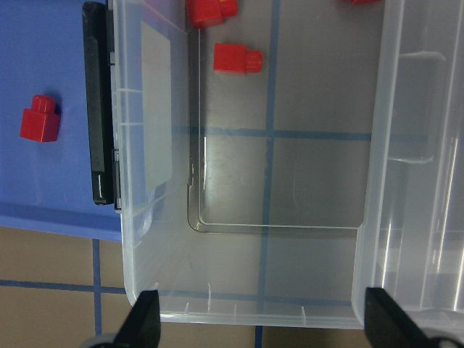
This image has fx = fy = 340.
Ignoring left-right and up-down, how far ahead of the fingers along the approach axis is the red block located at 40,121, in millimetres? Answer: The red block located at 40,121: 277 millimetres.
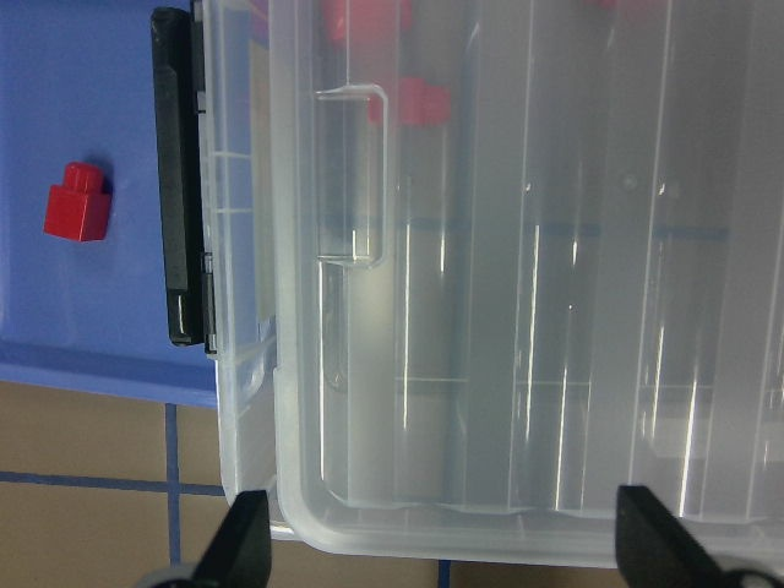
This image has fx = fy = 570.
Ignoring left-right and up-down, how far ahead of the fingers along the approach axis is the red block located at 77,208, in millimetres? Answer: The red block located at 77,208: 279 millimetres.
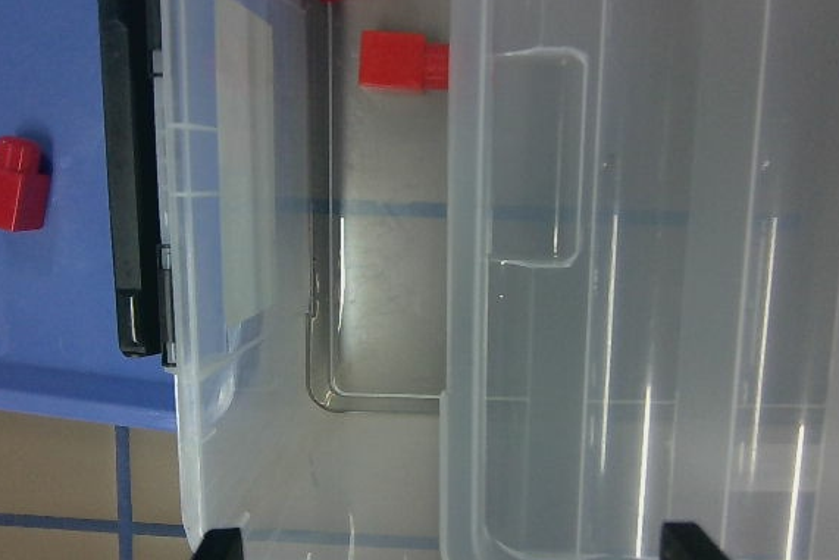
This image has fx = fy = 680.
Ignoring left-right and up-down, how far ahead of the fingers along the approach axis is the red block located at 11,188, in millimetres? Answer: The red block located at 11,188: 279 millimetres.
